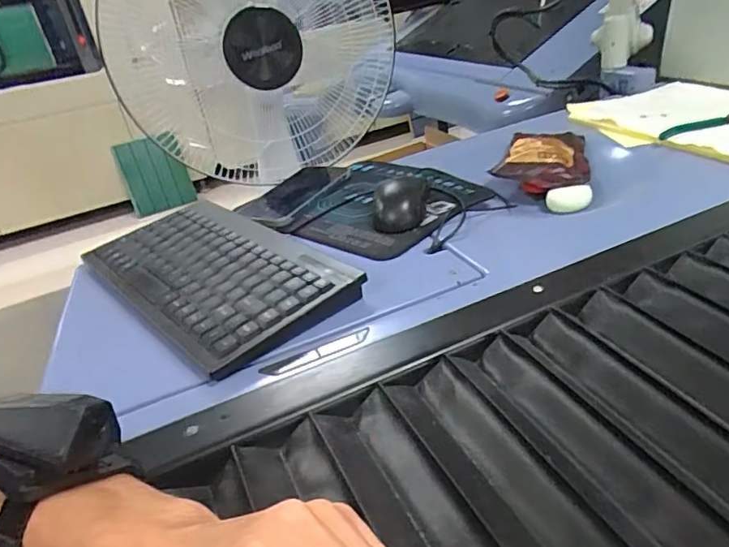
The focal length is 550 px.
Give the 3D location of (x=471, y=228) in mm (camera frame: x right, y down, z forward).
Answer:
(109, -46, 553)

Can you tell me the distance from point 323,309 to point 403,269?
95mm

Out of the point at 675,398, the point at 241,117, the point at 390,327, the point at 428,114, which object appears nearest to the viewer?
the point at 675,398

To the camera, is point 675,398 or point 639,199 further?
point 639,199

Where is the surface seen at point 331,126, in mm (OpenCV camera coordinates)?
(-62, -280, 1051)

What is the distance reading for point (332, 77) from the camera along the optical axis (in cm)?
198.7

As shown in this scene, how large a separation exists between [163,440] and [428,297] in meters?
0.22

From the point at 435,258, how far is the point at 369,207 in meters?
0.14

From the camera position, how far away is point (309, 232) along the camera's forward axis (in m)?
0.59

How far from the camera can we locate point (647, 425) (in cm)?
32.0

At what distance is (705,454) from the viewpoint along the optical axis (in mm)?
289

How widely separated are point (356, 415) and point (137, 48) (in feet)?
2.50

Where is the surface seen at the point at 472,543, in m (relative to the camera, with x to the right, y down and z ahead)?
(0.053, 0.133, 0.268)

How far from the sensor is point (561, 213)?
1.906ft

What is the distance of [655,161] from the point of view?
630 millimetres

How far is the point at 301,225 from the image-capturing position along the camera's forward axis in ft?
1.99

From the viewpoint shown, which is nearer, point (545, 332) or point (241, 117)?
point (545, 332)

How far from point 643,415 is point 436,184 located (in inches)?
14.80

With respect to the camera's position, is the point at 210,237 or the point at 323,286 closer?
the point at 323,286

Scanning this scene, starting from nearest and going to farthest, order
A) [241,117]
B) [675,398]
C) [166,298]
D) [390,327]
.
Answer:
[675,398] < [390,327] < [166,298] < [241,117]

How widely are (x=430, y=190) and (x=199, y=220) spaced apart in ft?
0.83

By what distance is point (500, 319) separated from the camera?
0.42m

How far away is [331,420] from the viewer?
14.21 inches
